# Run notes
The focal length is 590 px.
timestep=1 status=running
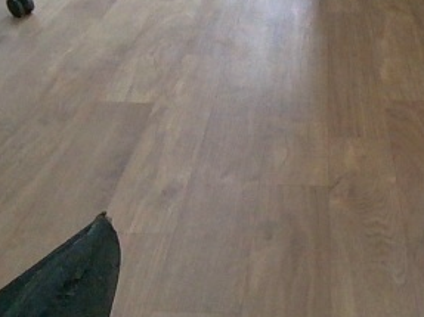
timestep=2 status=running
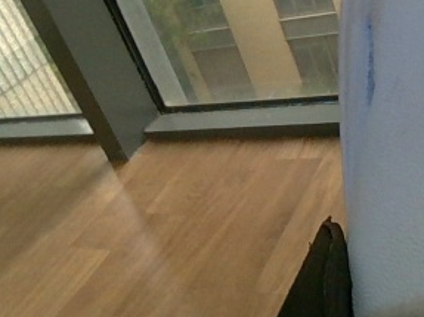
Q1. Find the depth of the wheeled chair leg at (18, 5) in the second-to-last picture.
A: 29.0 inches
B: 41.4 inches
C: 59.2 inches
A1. C

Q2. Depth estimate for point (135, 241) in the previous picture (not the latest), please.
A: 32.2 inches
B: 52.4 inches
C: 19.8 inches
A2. A

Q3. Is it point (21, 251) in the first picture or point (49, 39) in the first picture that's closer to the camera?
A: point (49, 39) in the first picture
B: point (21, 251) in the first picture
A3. B

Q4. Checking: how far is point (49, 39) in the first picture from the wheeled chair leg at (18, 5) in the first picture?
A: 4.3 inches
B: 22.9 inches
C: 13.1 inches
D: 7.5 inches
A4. D

